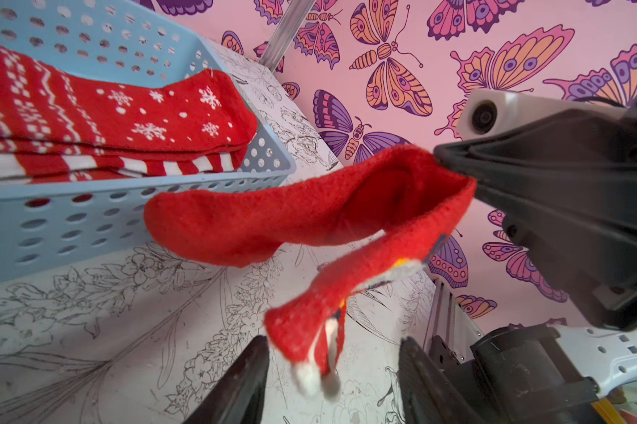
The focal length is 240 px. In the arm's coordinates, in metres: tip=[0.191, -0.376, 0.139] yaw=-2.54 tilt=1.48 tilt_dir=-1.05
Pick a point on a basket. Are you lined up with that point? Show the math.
Basket: pixel (66, 223)
Spot straight below the gripper: below the picture
Offset right in the picture ≈ -0.119 m
Offset up in the picture ≈ 0.050 m
Picture right, in the arm's axes = (cos(yaw), sin(yaw)) = (cos(-2.54), sin(-2.54)) = (-0.824, -0.566)
Picture up, in the arm's axes = (-sin(yaw), cos(yaw)) = (0.566, -0.824)
Move = offset right × picture right + offset up × picture up = -0.119 × (-0.824, -0.566) + 0.050 × (0.566, -0.824) = (0.126, 0.026) m
Goal = tip + move = (0.191, -0.376) + (0.126, 0.026) = (0.317, -0.350) m
Length of the move = √(0.126² + 0.026²) = 0.129 m
Lined up (within 0.02 m)? 0.129 ≥ 0.02, so no
